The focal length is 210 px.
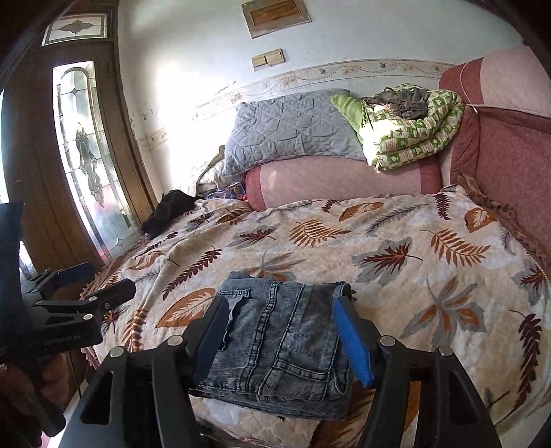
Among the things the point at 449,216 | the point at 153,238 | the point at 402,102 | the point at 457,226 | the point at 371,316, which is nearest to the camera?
the point at 371,316

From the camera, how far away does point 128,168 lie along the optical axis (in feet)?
3.662

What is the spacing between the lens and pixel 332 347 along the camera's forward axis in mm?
231

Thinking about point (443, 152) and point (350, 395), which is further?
point (443, 152)

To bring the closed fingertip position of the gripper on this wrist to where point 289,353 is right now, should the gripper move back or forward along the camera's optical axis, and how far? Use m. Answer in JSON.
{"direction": "forward", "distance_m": 0.103}

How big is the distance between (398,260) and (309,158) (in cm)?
54.0

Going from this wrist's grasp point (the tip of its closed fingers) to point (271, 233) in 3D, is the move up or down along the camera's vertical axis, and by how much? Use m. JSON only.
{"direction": "up", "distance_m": 0.064}

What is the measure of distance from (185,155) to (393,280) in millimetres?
1347

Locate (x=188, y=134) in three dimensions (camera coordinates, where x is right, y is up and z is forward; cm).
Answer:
(-56.9, 68.4, 111.3)

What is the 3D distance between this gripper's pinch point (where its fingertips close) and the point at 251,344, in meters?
0.153

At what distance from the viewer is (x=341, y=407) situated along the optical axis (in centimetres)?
17.1

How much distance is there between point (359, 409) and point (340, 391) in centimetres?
4.6

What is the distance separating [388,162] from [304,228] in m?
0.362

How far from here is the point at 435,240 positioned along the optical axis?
0.388m

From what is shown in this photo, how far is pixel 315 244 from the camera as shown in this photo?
50.7 cm

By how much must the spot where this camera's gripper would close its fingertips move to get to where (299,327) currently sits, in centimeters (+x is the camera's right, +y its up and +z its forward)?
(2.5, -7.2, 12.7)

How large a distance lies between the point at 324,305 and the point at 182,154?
1330 millimetres

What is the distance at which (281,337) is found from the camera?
0.829 ft

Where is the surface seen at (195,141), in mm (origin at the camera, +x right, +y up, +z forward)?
(-515, 631, 1125)

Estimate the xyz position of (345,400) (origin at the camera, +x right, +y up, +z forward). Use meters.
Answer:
(0.072, -0.171, 0.174)

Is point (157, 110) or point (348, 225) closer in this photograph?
point (348, 225)

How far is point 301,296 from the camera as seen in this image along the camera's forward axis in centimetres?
29.0

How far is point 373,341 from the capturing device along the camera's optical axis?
0.246ft

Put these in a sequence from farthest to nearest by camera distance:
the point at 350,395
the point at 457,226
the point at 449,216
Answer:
the point at 449,216 > the point at 457,226 > the point at 350,395

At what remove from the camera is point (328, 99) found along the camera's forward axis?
0.711 metres

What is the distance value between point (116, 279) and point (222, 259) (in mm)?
432

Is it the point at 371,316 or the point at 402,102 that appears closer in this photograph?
the point at 371,316
